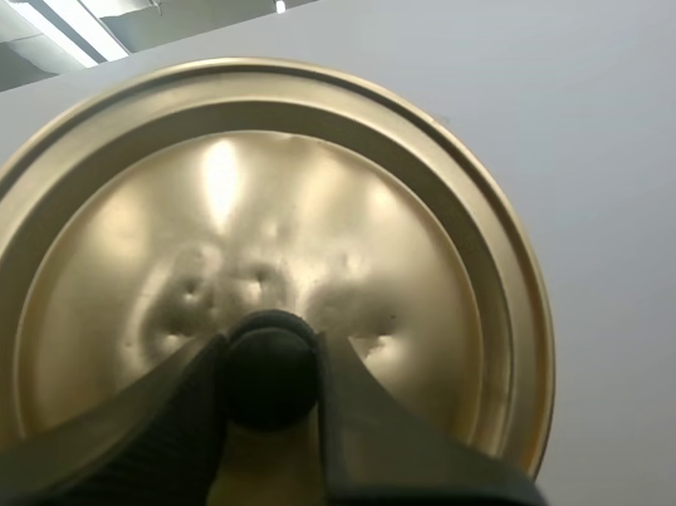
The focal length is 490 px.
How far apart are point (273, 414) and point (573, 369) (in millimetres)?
372

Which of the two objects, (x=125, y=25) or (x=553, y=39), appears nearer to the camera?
(x=553, y=39)

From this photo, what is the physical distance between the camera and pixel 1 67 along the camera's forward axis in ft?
9.67

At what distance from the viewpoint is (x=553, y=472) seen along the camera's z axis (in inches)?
16.80

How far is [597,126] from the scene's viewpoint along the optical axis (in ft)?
1.34

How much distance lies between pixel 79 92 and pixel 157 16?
3.12 metres

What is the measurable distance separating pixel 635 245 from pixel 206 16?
3208mm

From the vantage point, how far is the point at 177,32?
3.03 metres

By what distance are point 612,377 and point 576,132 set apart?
20.9 cm

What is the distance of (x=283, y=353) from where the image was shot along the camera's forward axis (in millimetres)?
121

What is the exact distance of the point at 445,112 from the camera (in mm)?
405

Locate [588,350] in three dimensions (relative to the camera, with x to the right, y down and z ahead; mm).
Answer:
(211, 82, 419)

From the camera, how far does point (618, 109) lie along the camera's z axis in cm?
40.7

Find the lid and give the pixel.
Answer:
[229,209]

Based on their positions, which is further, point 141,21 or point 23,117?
point 141,21

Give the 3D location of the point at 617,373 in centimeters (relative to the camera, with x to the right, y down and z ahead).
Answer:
(23.6, 10.2, 42.2)

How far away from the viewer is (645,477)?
431 mm
